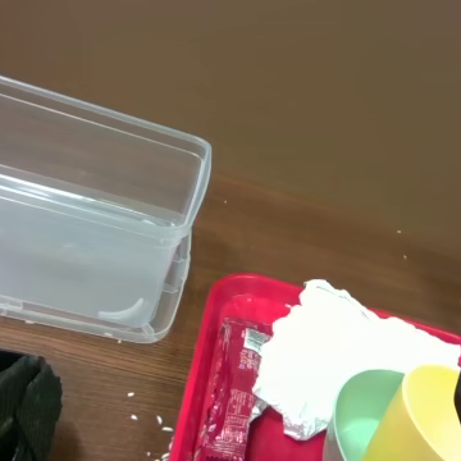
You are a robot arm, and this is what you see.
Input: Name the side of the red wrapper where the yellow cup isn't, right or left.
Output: Left.
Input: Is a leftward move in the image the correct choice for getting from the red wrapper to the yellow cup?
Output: No.
